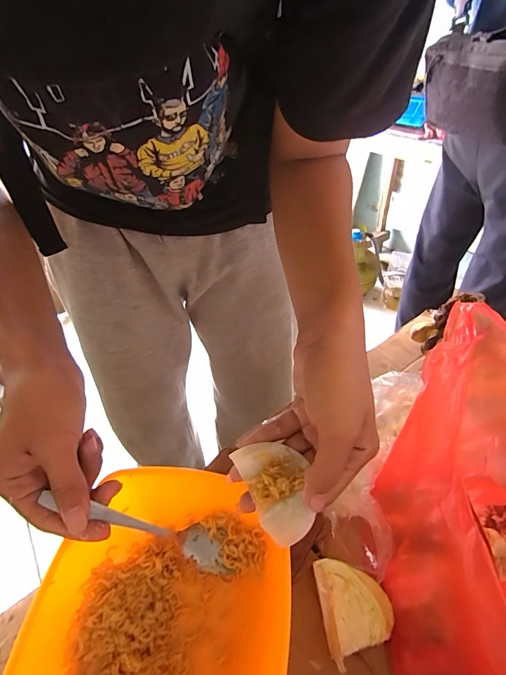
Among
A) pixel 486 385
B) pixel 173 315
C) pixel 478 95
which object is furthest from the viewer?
pixel 478 95

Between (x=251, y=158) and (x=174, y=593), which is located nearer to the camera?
(x=174, y=593)

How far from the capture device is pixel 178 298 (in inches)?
21.56

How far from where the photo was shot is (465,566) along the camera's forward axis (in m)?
0.225

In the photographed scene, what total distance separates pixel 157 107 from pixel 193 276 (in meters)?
0.279

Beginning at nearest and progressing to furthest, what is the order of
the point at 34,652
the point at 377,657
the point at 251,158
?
the point at 34,652 → the point at 377,657 → the point at 251,158

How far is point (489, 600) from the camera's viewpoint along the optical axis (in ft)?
0.689

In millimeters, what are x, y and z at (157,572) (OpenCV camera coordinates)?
(-81, 200, 298)

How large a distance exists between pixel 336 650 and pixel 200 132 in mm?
408

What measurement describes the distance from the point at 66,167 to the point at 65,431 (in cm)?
20.1

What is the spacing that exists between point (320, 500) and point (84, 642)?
0.203 meters

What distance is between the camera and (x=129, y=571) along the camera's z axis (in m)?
0.294

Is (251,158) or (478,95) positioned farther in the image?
(478,95)

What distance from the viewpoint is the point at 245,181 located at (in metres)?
0.437

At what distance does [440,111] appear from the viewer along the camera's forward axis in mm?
724

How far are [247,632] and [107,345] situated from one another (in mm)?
391

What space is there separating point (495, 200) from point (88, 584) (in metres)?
0.966

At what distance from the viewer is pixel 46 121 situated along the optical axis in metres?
0.233

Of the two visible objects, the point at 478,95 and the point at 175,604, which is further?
the point at 478,95

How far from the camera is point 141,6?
18.0 cm

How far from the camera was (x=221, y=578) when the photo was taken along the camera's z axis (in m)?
0.304

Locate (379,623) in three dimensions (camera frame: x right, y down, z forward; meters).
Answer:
(0.093, 0.210, 0.257)

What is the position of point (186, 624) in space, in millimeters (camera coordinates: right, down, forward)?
(-54, 232, 283)
